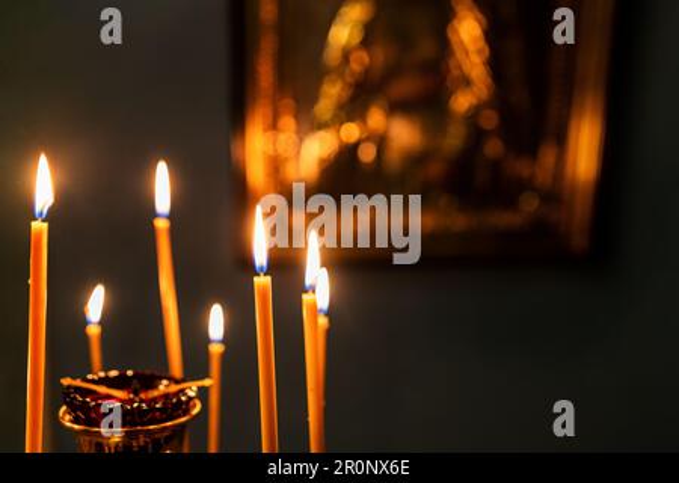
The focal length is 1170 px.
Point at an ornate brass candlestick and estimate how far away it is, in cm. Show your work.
Location: (129, 411)
Endpoints: (59, 412), (199, 411)
Apparent size = √((199 - 59)² + (412 - 411)²) = 140 px
True size ≈ 5.8 cm
Depth = focal length · true size / apparent size = 1170 · 5.8 / 140 = 48.5 cm
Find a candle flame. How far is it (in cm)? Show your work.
Location: (260, 243)
Endpoints: (258, 206), (261, 273)
Apparent size = √((261 - 258)² + (273 - 206)²) = 67 px
True size ≈ 3.0 cm
Depth = focal length · true size / apparent size = 1170 · 3.0 / 67 = 52.4 cm
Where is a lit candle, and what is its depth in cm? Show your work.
Location: (38, 311)
Endpoints: (32, 450), (41, 154)
Apparent size = √((41 - 32)² + (450 - 154)²) = 296 px
True size ≈ 12.2 cm
Depth = focal length · true size / apparent size = 1170 · 12.2 / 296 = 48.2 cm
